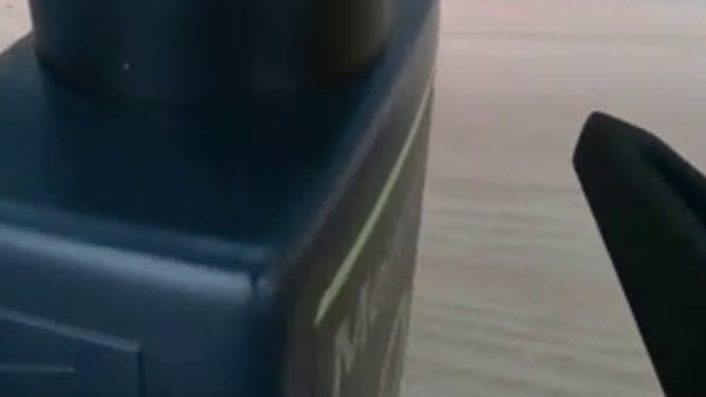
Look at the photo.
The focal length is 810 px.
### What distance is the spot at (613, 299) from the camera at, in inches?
7.8in

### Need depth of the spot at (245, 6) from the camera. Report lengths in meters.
0.064m

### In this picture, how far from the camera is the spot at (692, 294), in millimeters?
101mm

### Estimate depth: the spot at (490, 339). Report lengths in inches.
7.2in

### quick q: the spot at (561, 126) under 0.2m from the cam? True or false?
False

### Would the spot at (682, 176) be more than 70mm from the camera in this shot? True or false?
True

